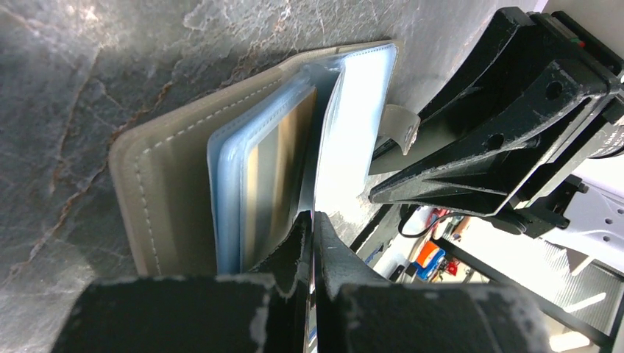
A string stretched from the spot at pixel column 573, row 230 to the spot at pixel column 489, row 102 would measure 9.6 inches.
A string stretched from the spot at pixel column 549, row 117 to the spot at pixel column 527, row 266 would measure 156.5 inches.
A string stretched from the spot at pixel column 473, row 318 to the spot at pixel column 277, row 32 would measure 3.9 inches.
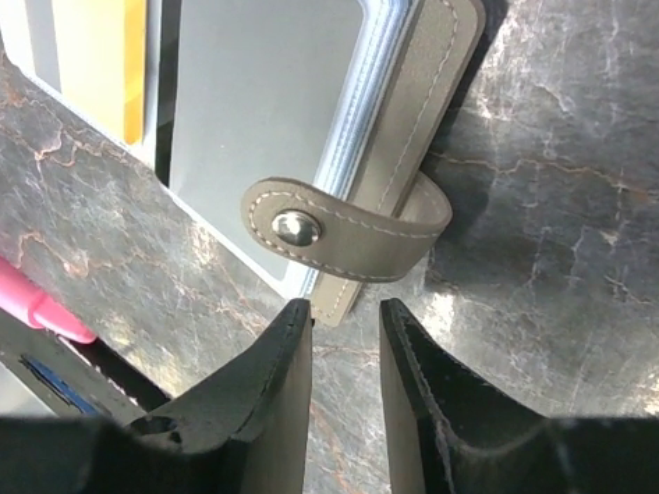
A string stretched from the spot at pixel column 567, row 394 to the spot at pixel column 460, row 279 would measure 1.5 inches.
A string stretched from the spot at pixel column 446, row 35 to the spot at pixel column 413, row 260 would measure 1.8 inches.
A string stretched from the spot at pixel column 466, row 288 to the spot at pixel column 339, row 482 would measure 4.9 inches.
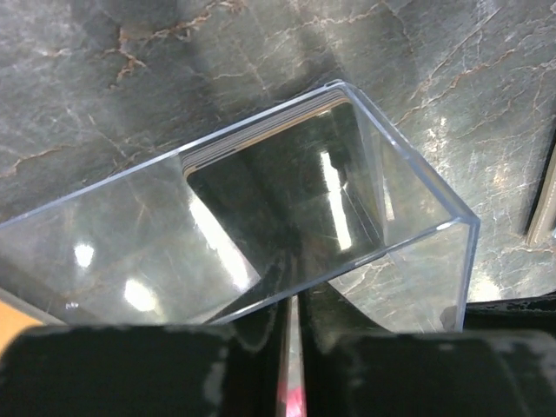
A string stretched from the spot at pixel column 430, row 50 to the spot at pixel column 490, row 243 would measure 5.6 inches.
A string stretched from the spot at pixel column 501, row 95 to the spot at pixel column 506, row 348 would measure 5.2 inches.
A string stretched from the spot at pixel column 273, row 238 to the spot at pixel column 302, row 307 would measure 2.4 inches.
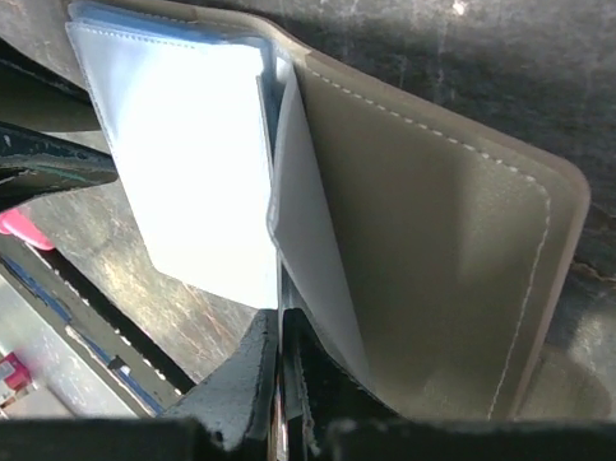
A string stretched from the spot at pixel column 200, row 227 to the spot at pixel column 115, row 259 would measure 4.8 inches.
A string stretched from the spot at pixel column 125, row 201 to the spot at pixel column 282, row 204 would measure 4.9 inches.
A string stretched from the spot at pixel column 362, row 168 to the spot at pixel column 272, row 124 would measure 1.0 inches.
